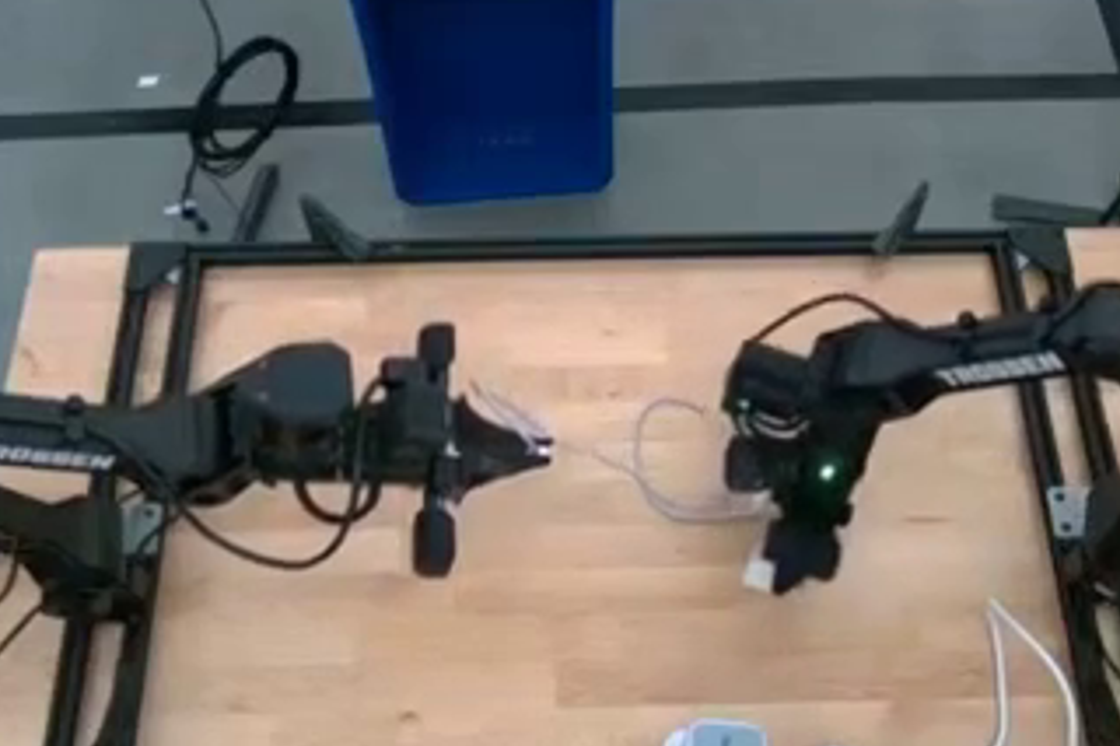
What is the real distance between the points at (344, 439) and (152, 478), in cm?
13.3
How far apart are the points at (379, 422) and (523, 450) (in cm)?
11.1
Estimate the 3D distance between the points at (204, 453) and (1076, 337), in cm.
59.2
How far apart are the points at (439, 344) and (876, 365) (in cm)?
32.9
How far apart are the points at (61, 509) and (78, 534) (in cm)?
2.4
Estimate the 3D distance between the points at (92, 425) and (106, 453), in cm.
2.1
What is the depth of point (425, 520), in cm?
79.7
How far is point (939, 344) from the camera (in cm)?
80.8
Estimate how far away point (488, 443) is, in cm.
85.4
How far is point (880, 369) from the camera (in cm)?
82.9
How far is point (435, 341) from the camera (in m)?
0.847
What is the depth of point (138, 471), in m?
0.772
